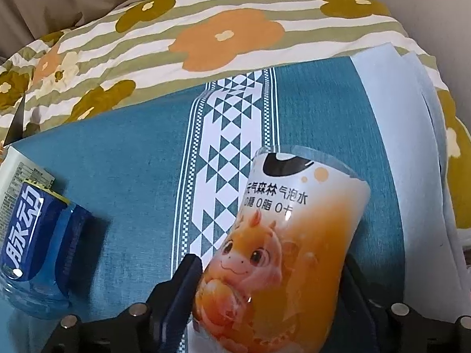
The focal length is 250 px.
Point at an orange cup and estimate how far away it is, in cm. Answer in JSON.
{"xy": [278, 259], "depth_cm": 8.4}
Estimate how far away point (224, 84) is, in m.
0.223
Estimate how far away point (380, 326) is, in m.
0.066
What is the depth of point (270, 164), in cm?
9.7
